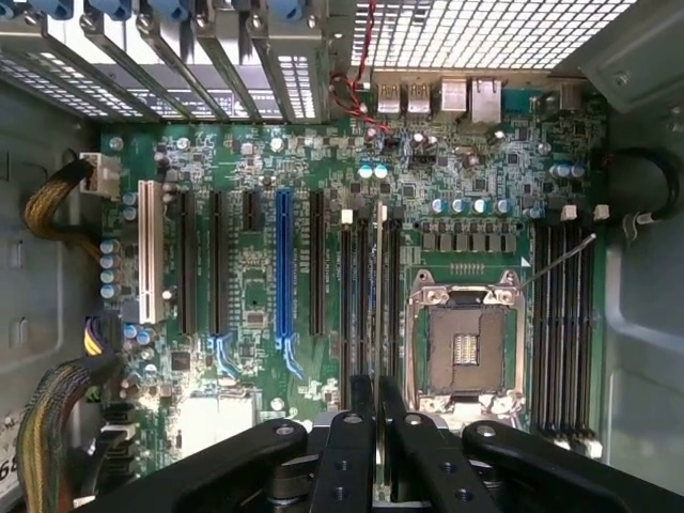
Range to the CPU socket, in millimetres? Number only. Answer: 270
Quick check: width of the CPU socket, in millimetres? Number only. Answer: 49
